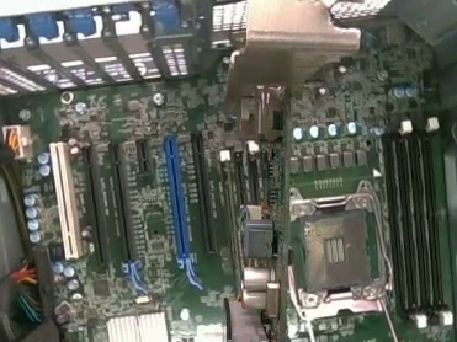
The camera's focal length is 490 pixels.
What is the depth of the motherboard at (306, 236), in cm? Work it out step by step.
Real span: about 30.6 cm
Endpoints: (52, 285), (444, 211)
Span in pixels = sqrt((444 - 52)^2 + (285 - 211)^2) = 399 px
Distance = focal length * real span / span in pixels = 490 * 30.6 / 399 = 37.6 cm
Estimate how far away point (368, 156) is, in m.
0.370
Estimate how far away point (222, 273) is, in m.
0.373
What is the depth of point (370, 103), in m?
0.367
